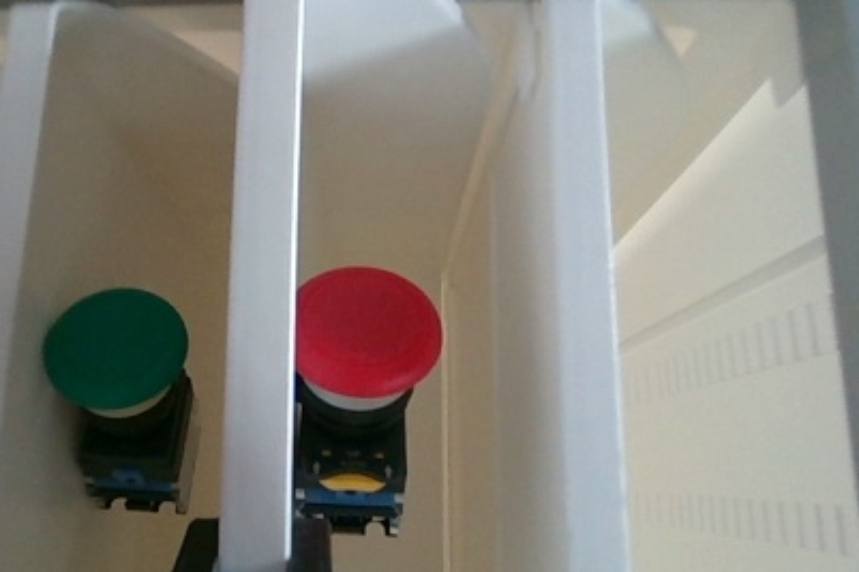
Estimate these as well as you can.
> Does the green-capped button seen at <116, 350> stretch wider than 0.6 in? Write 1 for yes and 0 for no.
1
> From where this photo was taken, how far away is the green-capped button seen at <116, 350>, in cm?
21.9 cm
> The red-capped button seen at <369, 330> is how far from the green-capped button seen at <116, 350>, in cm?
6.7 cm
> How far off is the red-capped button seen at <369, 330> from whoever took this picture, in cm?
20.8 cm
